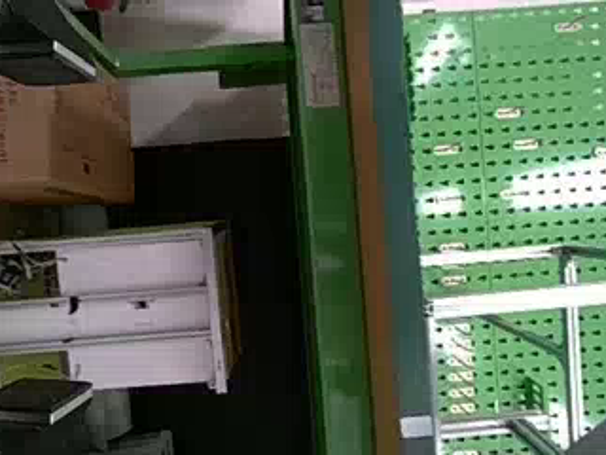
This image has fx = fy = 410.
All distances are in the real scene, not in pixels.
Measured point to point, the point at x=281, y=129 and the point at x=245, y=412 are 3.0 feet apart.
Looking through the camera, the point at x=93, y=192 is about 3.0 feet away.
The point at x=461, y=247 lies at roughly 4.2 feet from the camera.
In this image, the depth of the point at x=262, y=127 is roughly 4.4 feet.
The straight-line distance between the point at x=93, y=192 and the point at x=599, y=220 is 4.8 feet.
The camera depth at the point at x=516, y=127 is 4.2 feet.
